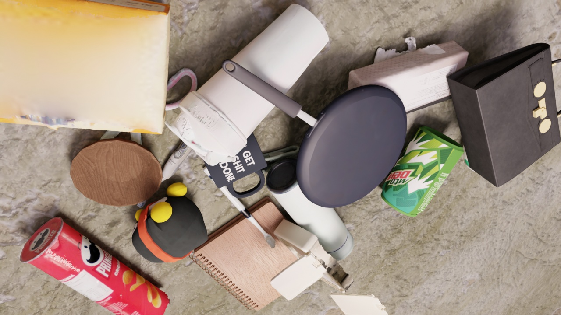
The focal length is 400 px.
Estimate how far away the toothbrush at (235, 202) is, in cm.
64.8
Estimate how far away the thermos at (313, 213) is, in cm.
67.3
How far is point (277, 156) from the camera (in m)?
0.627
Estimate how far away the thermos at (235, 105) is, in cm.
50.9
